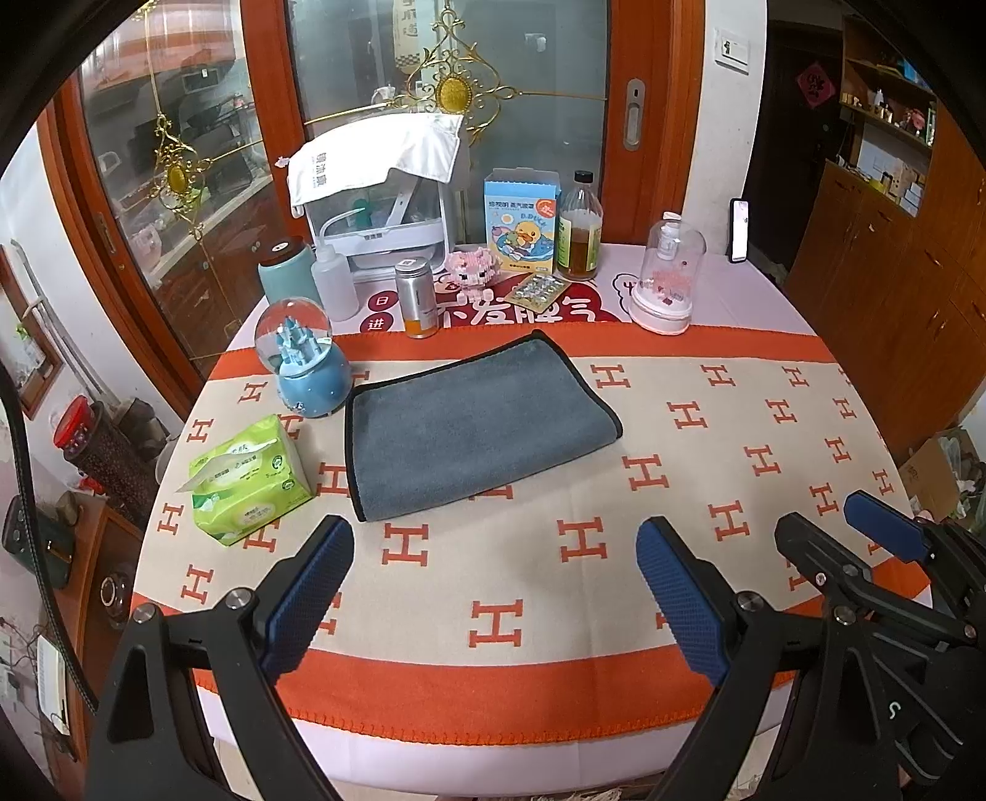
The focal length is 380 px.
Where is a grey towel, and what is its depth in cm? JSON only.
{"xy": [453, 432], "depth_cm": 41.9}
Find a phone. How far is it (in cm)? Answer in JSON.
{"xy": [737, 207], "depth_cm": 62.2}
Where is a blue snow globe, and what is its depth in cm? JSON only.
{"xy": [293, 340], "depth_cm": 39.3}
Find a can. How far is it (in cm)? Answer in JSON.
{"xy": [416, 284], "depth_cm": 47.8}
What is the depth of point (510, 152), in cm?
62.1
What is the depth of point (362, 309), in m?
0.603
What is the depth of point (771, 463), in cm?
38.3
